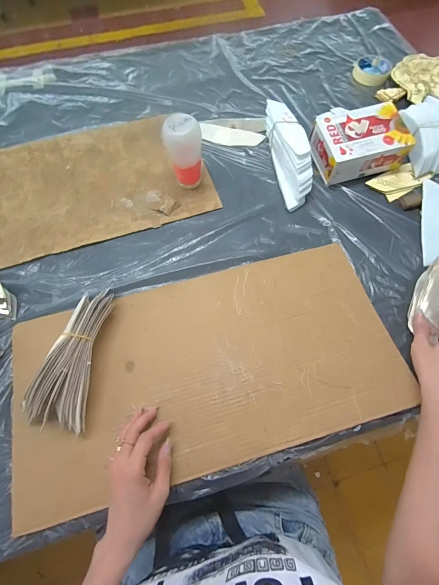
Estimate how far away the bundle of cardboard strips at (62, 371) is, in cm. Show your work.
Edges: (107, 289), (73, 433)
True size ≈ 21.6 cm
Size in pixels = √((107 − 73)² + (433 − 289)²) = 148 px
Focal length ≈ 300 px
Depth = focal length × true size ÷ size in pixels = 300 × 21.6 ÷ 148 = 43.8 cm
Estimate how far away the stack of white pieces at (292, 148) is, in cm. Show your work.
Edges: (269, 99), (295, 210)
True size ≈ 22.2 cm
Size in pixels = √((295 − 269)² + (210 − 99)²) = 114 px
Depth = focal length × true size ÷ size in pixels = 300 × 22.2 ÷ 114 = 58.4 cm
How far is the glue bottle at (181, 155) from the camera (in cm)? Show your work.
Edges: (183, 113), (183, 187)
True size ≈ 13.6 cm
Size in pixels = 187 − 113 = 74 px
Depth = focal length × true size ÷ size in pixels = 300 × 13.6 ÷ 74 = 55.1 cm
